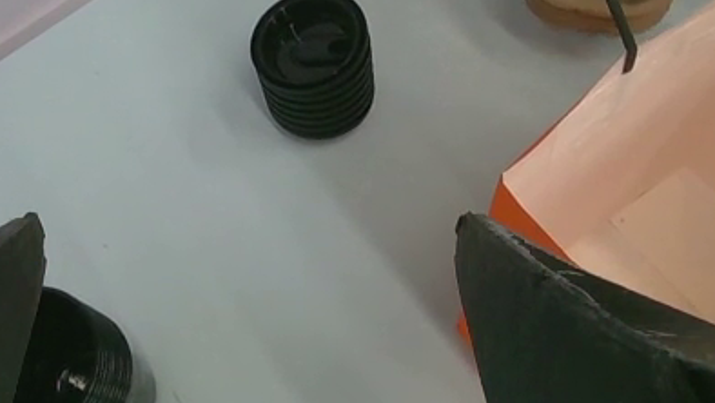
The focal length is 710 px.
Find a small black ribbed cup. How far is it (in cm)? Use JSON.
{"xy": [311, 53], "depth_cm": 54.7}
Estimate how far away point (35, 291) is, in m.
0.14
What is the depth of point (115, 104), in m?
0.65
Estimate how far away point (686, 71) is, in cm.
33.5
